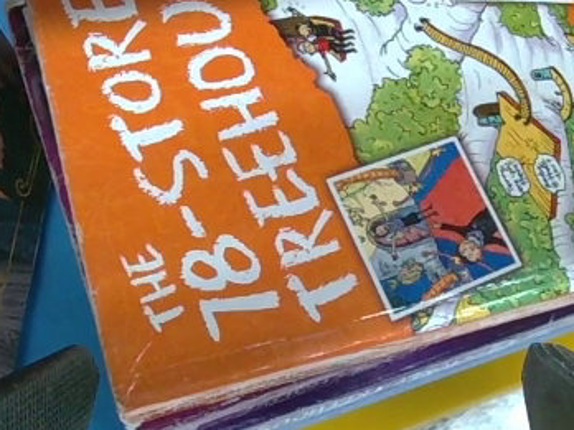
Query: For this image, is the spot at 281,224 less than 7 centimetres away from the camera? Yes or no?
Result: No
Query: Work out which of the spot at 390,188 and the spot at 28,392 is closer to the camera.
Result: The spot at 28,392
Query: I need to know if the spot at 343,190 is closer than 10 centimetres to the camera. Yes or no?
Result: No
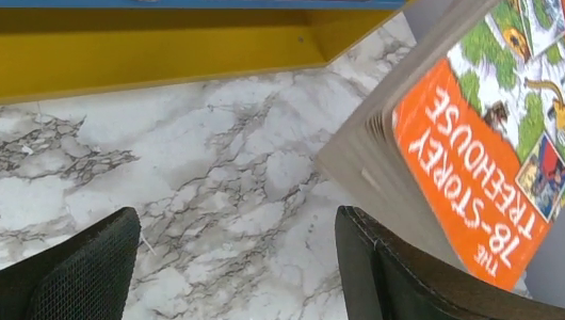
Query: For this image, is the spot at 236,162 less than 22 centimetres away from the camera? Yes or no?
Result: No
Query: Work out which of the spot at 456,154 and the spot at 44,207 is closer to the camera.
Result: The spot at 456,154
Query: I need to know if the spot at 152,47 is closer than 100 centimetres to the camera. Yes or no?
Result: Yes
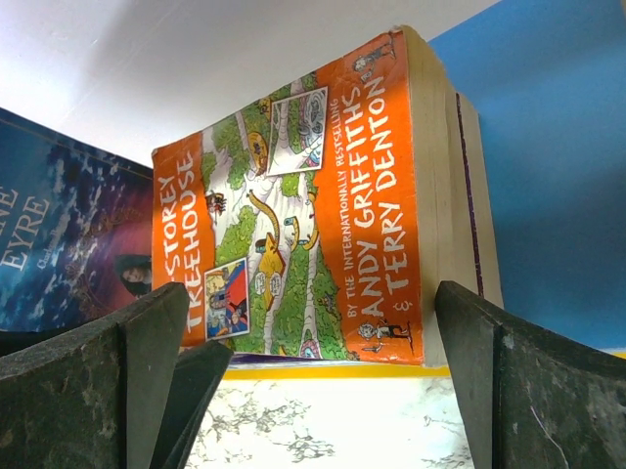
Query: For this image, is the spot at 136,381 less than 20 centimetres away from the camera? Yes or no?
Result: Yes
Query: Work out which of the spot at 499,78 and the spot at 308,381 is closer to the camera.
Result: The spot at 499,78
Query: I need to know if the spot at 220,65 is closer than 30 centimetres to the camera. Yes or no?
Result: No
